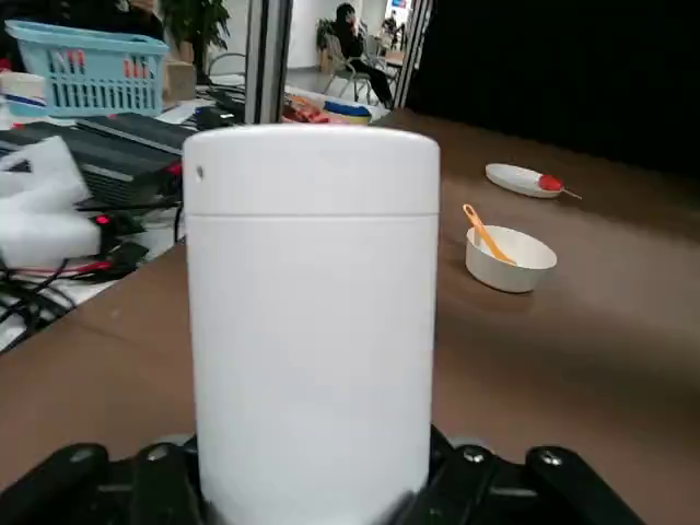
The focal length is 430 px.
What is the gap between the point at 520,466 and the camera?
10.3 centimetres

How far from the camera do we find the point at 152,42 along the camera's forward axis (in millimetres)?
930

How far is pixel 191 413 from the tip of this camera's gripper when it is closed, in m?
0.20

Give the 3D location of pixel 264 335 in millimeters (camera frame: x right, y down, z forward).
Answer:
(-16, 12, 80)

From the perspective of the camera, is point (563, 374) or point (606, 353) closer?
point (563, 374)

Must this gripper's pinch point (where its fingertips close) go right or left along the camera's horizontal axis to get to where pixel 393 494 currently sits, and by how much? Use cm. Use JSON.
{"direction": "right", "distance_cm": 1.7}

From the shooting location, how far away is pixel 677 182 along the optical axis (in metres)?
1.39

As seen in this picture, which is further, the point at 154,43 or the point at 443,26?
the point at 443,26

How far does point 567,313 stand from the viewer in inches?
20.74

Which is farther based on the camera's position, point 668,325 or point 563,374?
point 668,325

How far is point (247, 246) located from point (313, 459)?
1.73 inches

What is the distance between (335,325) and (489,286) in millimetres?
507

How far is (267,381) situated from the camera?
0.267ft

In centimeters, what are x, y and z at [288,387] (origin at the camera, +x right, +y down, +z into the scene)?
(-1.2, 2.3, 8.1)

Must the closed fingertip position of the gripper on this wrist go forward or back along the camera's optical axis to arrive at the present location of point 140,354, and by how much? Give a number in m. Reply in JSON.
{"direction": "forward", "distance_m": 0.194}

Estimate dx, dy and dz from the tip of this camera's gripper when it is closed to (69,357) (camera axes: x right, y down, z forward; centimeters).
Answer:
(-21.7, 2.0, 17.9)

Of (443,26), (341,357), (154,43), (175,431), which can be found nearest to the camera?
(341,357)

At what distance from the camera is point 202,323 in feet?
0.29

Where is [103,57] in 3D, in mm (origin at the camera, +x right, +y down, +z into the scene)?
(-502, -427, 849)

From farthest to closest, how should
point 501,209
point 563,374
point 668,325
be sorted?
point 501,209 > point 668,325 > point 563,374

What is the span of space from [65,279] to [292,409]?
426 mm

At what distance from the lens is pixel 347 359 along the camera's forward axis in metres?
0.08

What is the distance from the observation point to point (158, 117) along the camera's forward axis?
97.4cm

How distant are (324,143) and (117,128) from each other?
73.6 centimetres

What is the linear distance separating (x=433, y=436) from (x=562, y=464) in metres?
0.04

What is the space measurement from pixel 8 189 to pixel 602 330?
678mm

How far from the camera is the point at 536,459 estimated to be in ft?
0.33
